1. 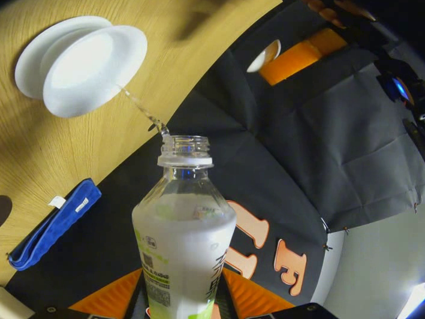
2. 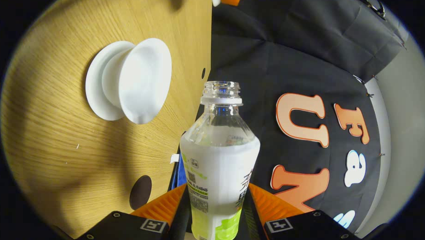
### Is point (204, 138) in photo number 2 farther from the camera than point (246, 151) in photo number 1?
No

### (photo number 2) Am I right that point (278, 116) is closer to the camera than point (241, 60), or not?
Yes

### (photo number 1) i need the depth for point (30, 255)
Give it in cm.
20.2 cm

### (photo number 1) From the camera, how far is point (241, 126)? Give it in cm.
91.4 cm

